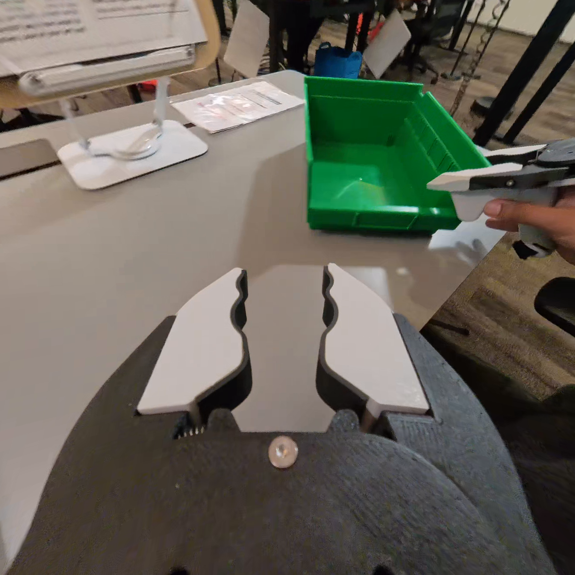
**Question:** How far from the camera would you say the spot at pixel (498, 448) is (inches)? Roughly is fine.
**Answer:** Depth: 2 inches.

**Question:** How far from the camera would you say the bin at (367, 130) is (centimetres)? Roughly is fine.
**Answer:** Looks like 48 centimetres.

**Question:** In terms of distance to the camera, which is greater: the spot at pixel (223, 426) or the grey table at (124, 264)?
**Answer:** Farther: the grey table at (124, 264)

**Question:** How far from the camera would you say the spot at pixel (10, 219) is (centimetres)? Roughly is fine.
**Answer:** It's 34 centimetres away.

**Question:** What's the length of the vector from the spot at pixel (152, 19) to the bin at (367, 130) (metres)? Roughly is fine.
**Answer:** It comes to 0.37 metres.

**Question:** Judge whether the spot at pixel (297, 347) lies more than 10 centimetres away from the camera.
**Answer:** yes

